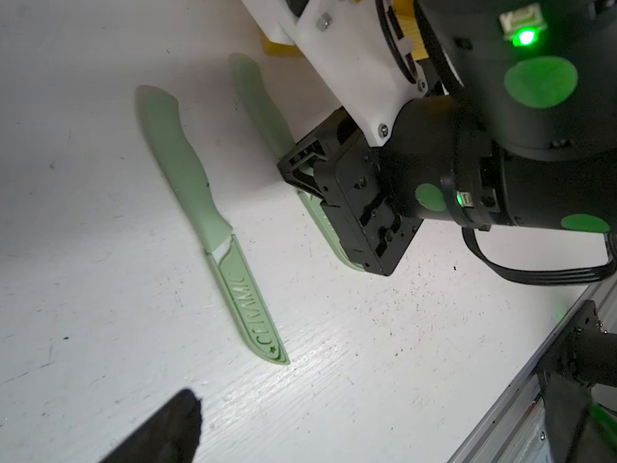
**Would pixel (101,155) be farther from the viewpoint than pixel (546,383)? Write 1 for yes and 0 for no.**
0

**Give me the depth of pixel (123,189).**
21.1 cm, roughly.

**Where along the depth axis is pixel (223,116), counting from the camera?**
It's roughly 23.8 cm from the lens.

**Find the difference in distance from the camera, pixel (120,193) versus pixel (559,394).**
12.7 cm.

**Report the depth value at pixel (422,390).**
Looks like 32.0 cm.

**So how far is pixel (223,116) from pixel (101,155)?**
Around 6.8 cm, point to point.

